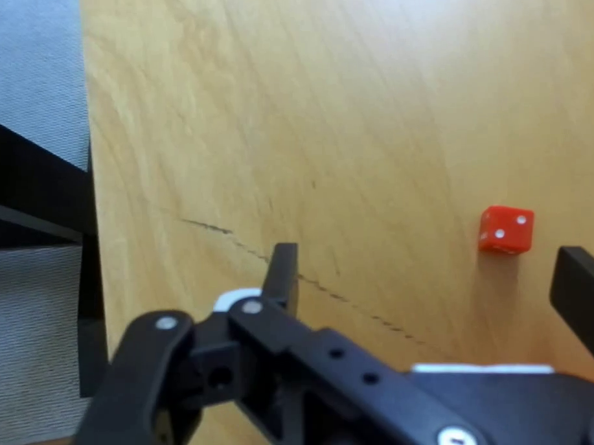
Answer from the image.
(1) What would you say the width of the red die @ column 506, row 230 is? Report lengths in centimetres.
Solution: 1.8 cm
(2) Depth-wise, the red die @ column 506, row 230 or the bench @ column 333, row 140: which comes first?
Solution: the red die
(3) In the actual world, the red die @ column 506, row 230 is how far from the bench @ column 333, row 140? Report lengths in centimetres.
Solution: 7.6 cm
